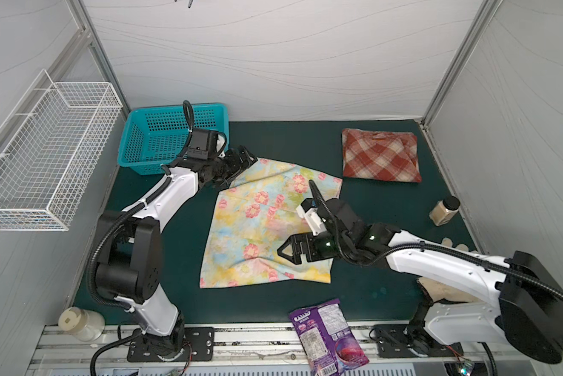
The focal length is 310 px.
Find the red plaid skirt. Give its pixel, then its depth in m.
(382, 154), 1.107 m
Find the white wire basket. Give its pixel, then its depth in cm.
(38, 168), 70.1 cm
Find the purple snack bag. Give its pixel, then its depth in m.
(330, 345), 0.725 m
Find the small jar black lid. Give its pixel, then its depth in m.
(446, 209), 0.901 m
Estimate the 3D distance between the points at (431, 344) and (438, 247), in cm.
27.9
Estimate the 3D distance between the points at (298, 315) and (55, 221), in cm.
58.7
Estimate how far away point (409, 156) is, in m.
1.10
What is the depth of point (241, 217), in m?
0.97
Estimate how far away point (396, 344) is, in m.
0.75
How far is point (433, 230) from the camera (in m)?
0.97
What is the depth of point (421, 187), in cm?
105.2
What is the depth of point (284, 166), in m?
1.07
